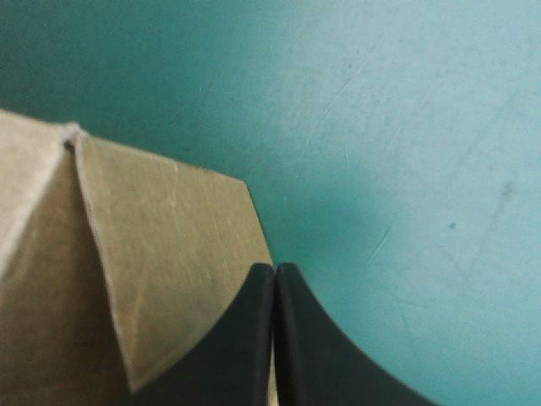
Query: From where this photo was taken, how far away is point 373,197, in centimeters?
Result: 26.2 cm.
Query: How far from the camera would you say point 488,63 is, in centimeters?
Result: 24.8 cm.
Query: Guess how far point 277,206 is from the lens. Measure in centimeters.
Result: 27.2 cm.
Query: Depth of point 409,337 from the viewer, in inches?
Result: 10.2 in.
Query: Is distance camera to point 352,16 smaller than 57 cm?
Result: Yes.
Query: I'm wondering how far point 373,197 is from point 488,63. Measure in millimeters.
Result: 103 mm.
